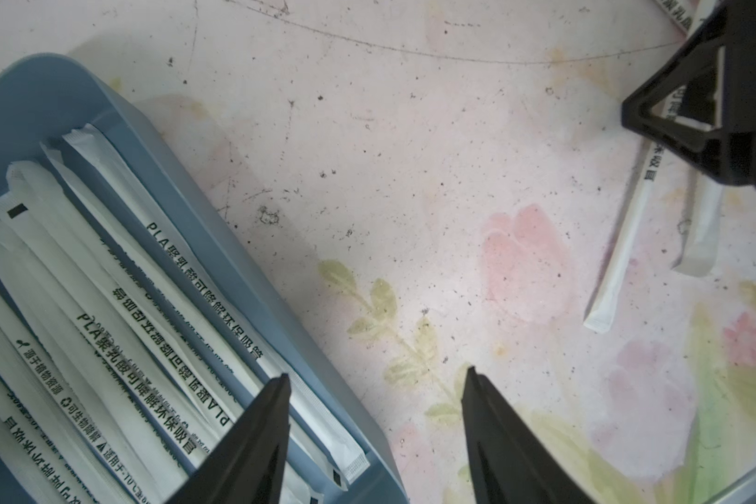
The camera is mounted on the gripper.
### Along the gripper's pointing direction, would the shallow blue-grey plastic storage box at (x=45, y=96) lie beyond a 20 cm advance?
no

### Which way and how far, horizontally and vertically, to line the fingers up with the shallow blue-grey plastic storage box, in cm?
16.0 cm to the left and 7.0 cm up should do it.

